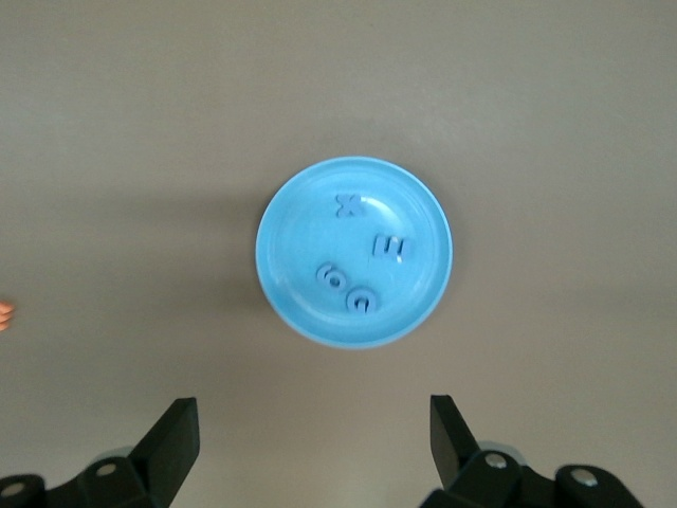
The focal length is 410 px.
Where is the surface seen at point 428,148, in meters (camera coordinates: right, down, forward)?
(0.088, -0.107, 0.409)

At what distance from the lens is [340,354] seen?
1.511 ft

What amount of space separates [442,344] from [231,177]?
0.291 m

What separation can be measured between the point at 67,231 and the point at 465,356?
17.98 inches

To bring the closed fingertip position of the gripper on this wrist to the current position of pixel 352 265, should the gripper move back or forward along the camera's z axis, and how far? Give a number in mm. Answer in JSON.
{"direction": "forward", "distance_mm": 271}

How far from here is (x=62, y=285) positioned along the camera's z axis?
1.481 feet

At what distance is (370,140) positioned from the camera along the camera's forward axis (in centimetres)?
40.9

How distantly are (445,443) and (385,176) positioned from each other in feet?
1.028

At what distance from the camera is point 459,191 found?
1.370 ft

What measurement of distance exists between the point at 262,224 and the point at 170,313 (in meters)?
0.156

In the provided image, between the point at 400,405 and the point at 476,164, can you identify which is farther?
the point at 400,405

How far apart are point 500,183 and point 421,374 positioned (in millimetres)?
225

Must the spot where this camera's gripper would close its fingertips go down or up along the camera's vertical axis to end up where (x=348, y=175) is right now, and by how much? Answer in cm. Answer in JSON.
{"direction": "up", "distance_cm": 14.0}

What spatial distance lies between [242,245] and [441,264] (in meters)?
0.209

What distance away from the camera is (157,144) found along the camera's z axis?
415mm

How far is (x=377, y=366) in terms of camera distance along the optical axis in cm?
46.3

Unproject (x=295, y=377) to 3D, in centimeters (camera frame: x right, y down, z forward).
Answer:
(-5.2, 13.9, 46.9)

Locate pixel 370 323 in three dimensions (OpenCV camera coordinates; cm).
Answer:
(3.2, 7.2, 43.8)

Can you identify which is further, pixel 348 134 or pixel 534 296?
pixel 534 296

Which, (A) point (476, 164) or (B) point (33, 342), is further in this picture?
(B) point (33, 342)

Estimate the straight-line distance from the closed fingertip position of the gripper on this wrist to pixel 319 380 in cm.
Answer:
31.6

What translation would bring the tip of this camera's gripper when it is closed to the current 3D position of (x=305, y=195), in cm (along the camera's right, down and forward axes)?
(-2.5, -12.1, 24.9)

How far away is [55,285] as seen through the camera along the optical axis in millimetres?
451

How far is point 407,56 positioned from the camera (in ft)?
1.279

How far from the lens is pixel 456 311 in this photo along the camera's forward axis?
1.462ft
